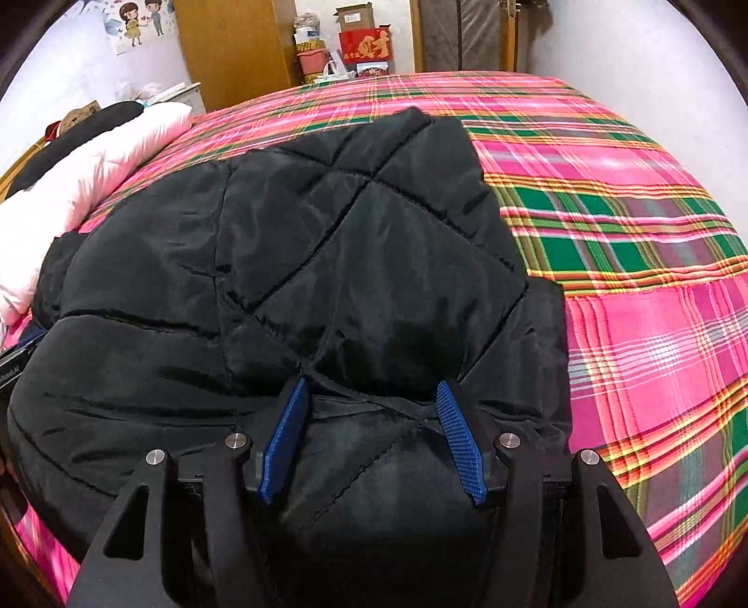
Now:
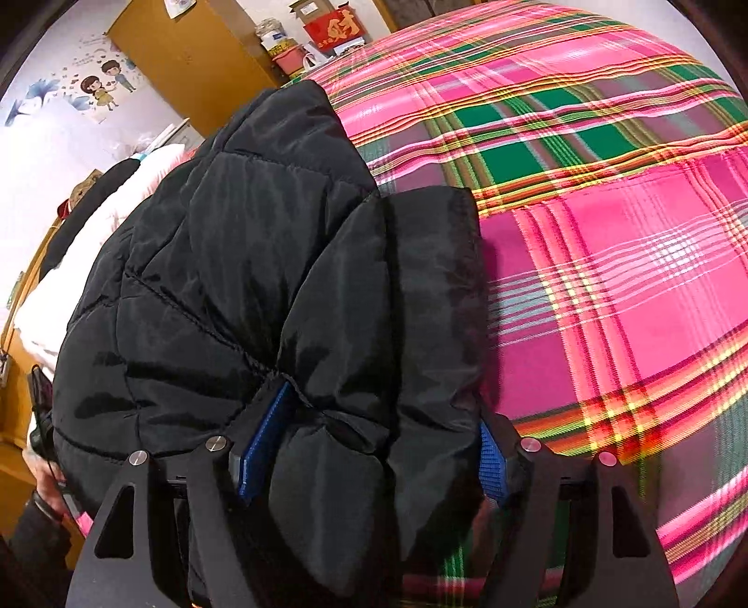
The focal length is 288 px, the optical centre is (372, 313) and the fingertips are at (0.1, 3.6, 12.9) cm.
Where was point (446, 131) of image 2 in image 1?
[509, 204]
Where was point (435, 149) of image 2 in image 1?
[503, 220]
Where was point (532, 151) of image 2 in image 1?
[578, 249]
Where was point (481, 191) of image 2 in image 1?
[541, 273]
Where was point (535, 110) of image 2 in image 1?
[580, 211]
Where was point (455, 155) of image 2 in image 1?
[519, 232]
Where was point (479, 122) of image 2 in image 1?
[537, 207]
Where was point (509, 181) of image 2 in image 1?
[562, 271]
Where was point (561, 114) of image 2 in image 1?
[599, 222]
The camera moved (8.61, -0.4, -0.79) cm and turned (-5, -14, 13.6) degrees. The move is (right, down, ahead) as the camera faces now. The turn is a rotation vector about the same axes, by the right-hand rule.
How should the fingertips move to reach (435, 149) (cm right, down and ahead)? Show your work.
Match in image 1: (503, 220)
Lens distortion: noticeable, but triangulation still works here
Without the rotation = (503, 220) rotated by (5, 14, -13.6) degrees = (572, 131)
Disparity in x = 572 − 435 = 137 px
Pixels from centre = 572 − 372 = 200 px
Depth = (focal length × move right − pixels from centre × move ahead) ÷ disparity = (288 × 8.61 − 200 × (-0.79)) ÷ 137 = (2479.68 − (-158)) ÷ 137 = 2637.68 ÷ 137 = 19.3 cm
Right of the camera ≈ 5.0 cm
Down from the camera ≈ -12.7 cm
From the fingertips = (right, down, depth) − fingertips = (5.0, -12.7, 19.3) − (0.1, 3.6, 12.9) = (4.9, -16.3, 6.4) cm
Between the fingers? no
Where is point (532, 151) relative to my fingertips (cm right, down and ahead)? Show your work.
Match in image 1: (578, 249)
Lens distortion: too large to triangulate
Estimated depth ≈ 14.4 cm
Right of the camera ≈ 10.4 cm
Down from the camera ≈ -10.6 cm
From the fingertips = (right, down, depth) − fingertips = (10.4, -10.6, 14.4) − (0.1, 3.6, 12.9) = (10.3, -14.2, 1.5) cm
Between the fingers? no
